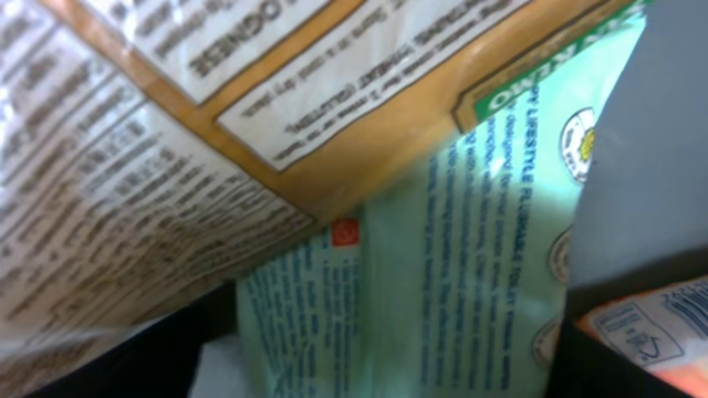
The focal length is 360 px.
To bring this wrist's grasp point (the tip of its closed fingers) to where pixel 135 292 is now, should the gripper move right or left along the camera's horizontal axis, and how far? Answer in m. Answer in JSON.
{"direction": "left", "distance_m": 0.035}

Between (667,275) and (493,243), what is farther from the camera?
(667,275)

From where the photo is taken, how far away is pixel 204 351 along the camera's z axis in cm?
9.8

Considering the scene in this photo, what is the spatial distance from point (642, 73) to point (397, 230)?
6.4 cm

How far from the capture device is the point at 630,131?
80 mm

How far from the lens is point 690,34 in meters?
0.07

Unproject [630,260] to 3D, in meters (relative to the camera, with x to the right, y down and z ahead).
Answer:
(0.069, 0.015, 0.089)

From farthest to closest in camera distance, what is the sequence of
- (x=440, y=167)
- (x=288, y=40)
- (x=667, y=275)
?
(x=667, y=275), (x=440, y=167), (x=288, y=40)

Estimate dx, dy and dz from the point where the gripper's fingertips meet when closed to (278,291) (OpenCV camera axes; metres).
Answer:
(-0.014, -0.016, -0.026)

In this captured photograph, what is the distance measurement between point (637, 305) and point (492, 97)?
0.07 meters

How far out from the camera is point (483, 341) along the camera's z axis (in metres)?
0.07

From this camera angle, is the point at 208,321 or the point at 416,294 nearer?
the point at 416,294

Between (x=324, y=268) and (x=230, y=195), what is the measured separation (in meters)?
0.03

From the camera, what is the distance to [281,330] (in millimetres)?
72

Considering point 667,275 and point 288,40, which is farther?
point 667,275

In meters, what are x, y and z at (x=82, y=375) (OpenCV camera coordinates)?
(-0.046, 0.030, 0.060)

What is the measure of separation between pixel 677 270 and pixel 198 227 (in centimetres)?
11.2

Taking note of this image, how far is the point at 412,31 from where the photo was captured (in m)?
0.04

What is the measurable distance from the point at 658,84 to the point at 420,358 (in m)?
0.08

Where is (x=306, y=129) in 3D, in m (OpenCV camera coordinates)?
(-0.006, -0.008, 0.042)

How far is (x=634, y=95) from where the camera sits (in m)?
0.08

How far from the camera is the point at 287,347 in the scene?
0.238 feet

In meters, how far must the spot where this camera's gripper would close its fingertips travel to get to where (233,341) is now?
0.03

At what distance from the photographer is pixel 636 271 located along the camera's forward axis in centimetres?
9.0

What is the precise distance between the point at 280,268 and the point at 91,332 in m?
0.03

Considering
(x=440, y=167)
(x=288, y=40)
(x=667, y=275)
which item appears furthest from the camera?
(x=667, y=275)
